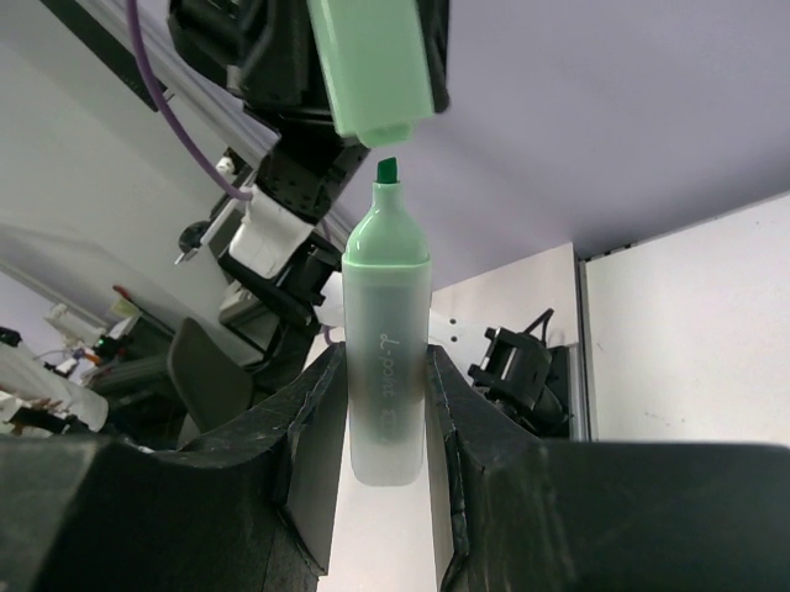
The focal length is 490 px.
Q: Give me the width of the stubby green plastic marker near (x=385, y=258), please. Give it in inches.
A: 0.9 inches
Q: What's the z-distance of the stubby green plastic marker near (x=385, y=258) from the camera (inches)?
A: 5.0 inches
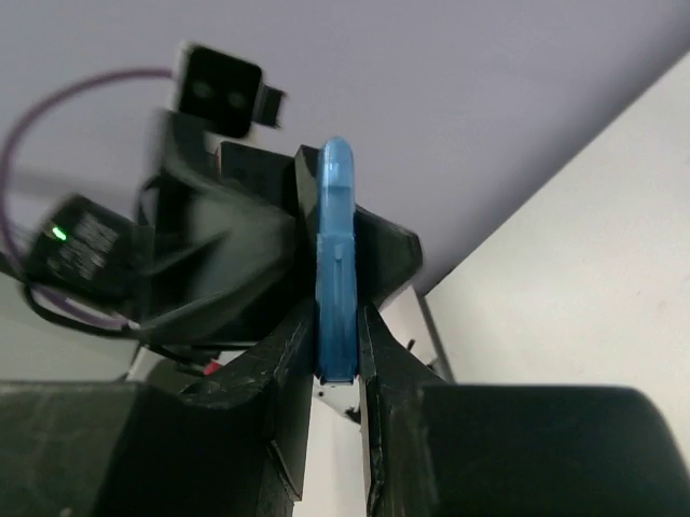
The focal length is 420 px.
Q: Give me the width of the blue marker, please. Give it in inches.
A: 0.5 inches
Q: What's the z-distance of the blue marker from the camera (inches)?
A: 5.1 inches
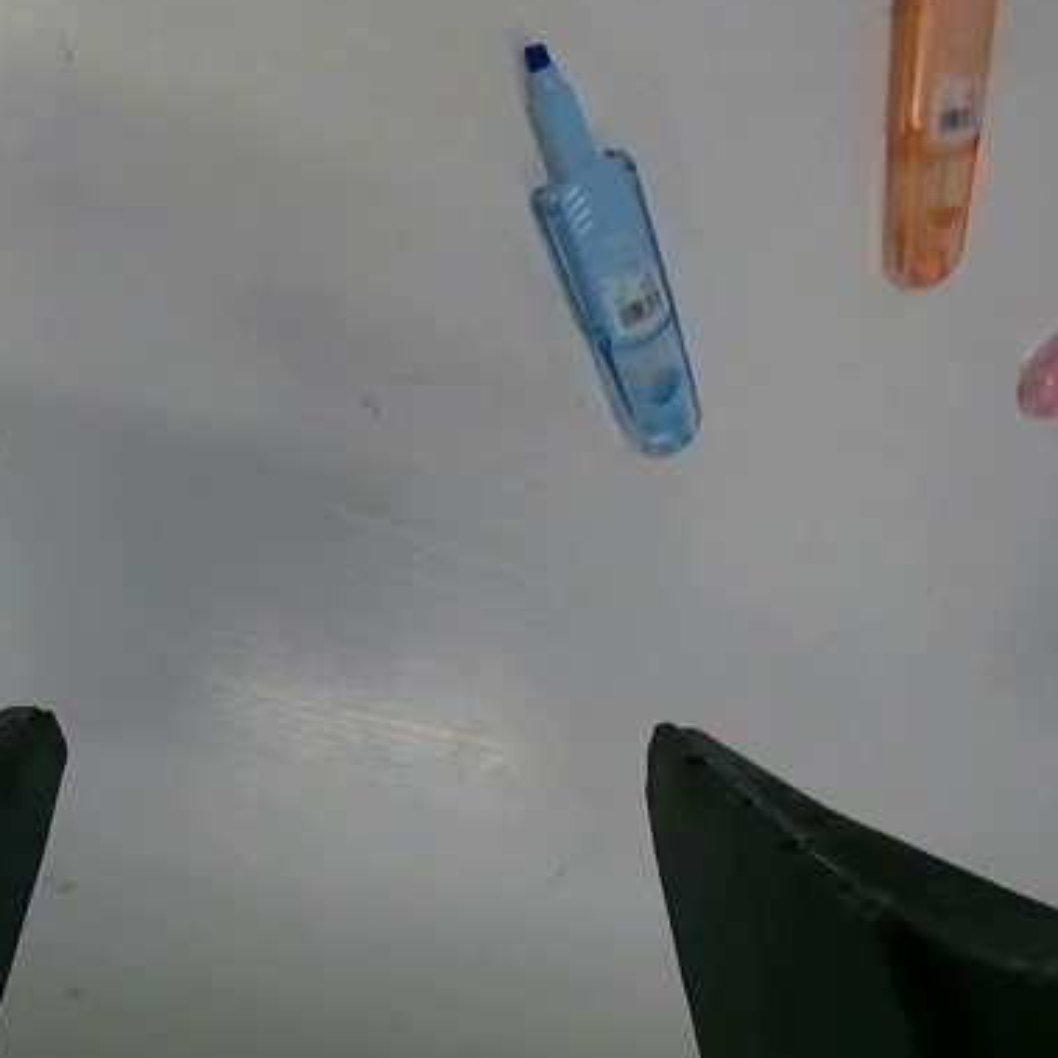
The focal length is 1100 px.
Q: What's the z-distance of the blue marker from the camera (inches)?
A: 10.8 inches
